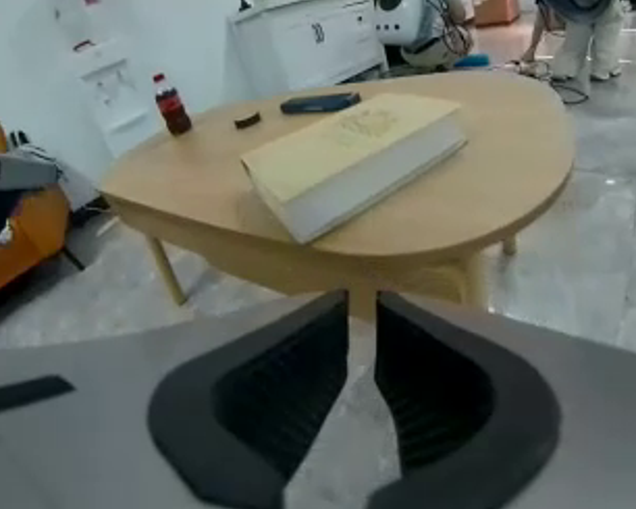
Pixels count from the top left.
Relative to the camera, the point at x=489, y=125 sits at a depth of 12.5 in.
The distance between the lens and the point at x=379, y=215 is 10.8 in.
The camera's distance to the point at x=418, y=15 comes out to 49.7 in.
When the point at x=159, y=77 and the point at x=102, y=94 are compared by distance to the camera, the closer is the point at x=159, y=77.
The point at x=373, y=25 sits 72.9 in from the camera.
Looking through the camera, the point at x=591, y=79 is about 45.3 in away.
